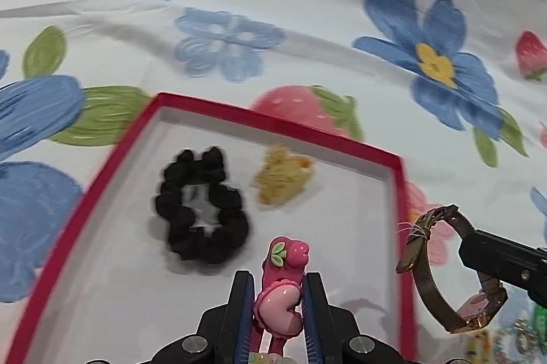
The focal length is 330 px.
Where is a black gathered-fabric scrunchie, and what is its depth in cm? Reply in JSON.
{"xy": [189, 241], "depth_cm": 19.1}
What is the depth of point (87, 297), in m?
0.16
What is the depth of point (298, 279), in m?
0.12
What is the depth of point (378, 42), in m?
0.39
